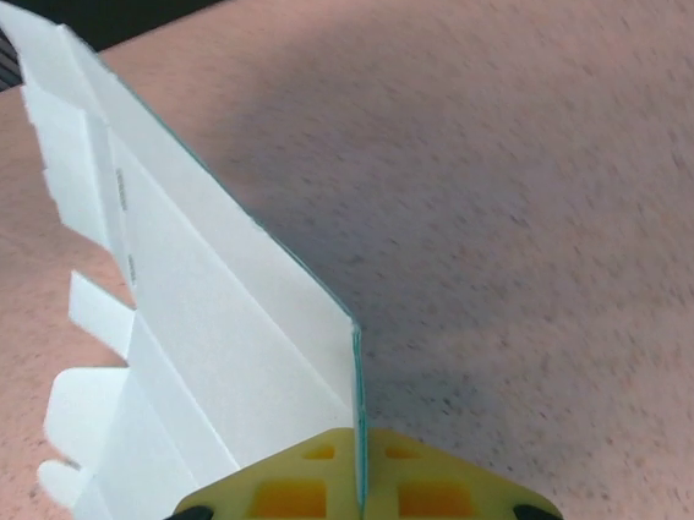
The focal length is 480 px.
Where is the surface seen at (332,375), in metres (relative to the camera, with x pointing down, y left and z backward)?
(0.026, 0.003, -0.109)

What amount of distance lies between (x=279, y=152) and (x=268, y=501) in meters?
0.316

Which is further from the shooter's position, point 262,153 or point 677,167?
point 262,153

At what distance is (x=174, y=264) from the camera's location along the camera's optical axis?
183mm

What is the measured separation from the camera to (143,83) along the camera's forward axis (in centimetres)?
45.8

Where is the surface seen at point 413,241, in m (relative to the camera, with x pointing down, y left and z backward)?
(-0.011, -0.040, -0.293)

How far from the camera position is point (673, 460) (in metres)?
0.206

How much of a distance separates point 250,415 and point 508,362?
14.3 cm

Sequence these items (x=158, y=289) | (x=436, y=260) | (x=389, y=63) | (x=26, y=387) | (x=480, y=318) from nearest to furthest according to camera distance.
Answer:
(x=158, y=289)
(x=480, y=318)
(x=436, y=260)
(x=389, y=63)
(x=26, y=387)

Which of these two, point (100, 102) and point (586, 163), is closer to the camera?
point (100, 102)

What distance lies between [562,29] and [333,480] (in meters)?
0.328

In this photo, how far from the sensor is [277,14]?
41.9 centimetres

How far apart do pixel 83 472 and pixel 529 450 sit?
270 millimetres

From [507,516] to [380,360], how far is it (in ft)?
0.713

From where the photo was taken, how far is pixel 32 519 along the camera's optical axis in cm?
32.8

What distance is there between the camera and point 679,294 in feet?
0.750

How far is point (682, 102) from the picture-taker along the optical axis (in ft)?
0.857

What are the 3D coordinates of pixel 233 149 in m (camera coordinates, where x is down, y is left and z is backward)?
(-0.086, 0.089, -0.381)

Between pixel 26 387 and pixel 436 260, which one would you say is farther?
pixel 26 387

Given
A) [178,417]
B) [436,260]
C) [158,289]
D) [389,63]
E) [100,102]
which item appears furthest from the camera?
[389,63]

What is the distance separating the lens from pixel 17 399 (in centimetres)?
37.4

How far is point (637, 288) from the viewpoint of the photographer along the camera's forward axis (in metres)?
0.237

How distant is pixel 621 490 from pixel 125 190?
0.831 feet
